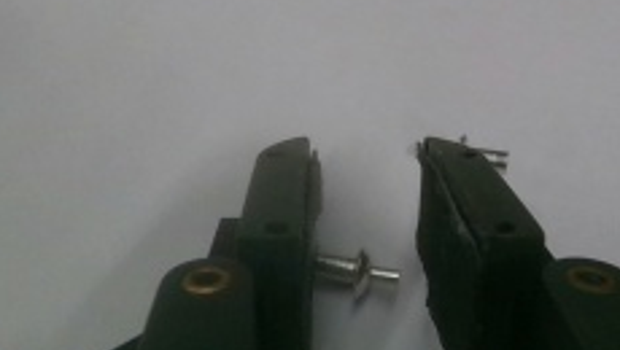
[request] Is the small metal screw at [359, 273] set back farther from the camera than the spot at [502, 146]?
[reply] nope
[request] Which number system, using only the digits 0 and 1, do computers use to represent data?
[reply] The binary system
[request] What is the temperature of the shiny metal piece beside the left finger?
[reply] The temperature of the metal piece cannot be determined from the photo.
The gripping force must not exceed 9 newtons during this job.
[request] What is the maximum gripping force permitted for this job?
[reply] 9 newtons
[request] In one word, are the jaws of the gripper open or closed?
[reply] Open
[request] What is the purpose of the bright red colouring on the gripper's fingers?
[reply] The fingers are dark, not red.
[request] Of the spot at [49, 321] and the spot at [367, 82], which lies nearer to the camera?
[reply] Should be the spot at [49, 321].
